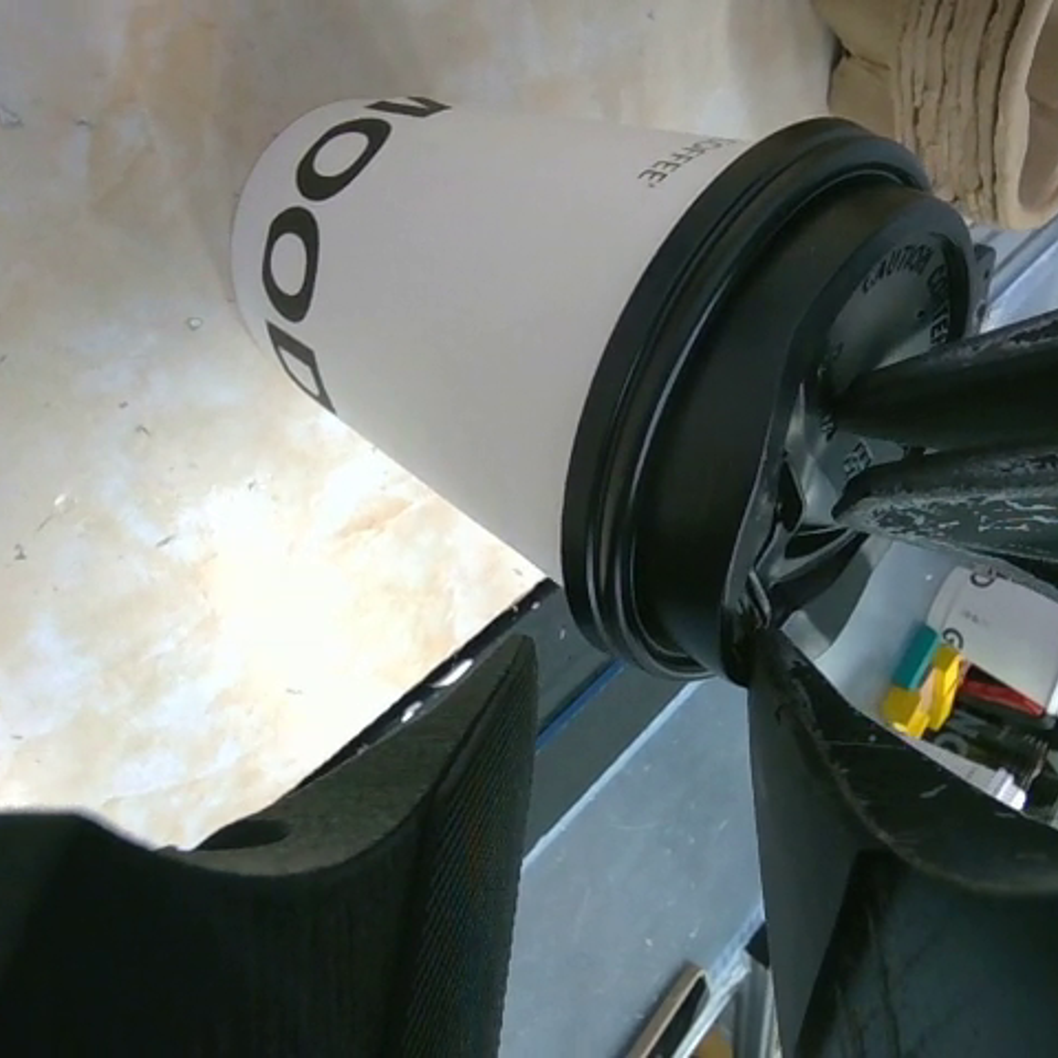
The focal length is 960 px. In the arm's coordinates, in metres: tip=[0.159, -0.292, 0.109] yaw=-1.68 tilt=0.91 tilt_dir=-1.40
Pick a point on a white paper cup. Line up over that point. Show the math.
White paper cup: pixel (497, 263)
Where the gripper would land: (255, 429)
Gap right in the image ≈ 0.003 m
Gap up in the image ≈ 0.055 m
Image right, in the arm's axes = (cos(yaw), sin(yaw)) = (cos(-1.68), sin(-1.68)) = (-0.109, -0.994)
Image up, in the arm's axes = (-sin(yaw), cos(yaw)) = (0.994, -0.109)
Move = gap right · image right + gap up · image up = 0.003 · (-0.109, -0.994) + 0.055 · (0.994, -0.109) = (0.054, -0.009) m
Target = tip + move = (0.159, -0.292) + (0.054, -0.009) = (0.213, -0.301) m
Distance to move = √(0.054² + (-0.009)²) = 0.055 m
Lined up already (within 0.02 m)? 0.055 ≥ 0.02, so no
